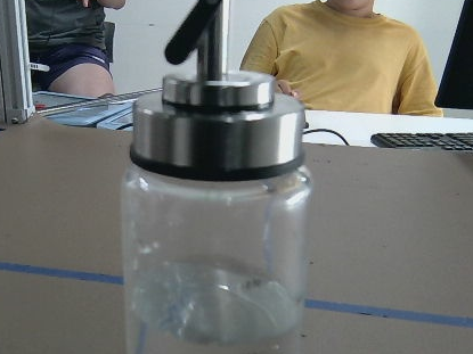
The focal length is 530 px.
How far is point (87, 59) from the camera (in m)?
1.652
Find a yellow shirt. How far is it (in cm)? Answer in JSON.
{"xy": [345, 62], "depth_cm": 148.1}
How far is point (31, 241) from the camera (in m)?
0.431
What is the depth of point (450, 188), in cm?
56.1
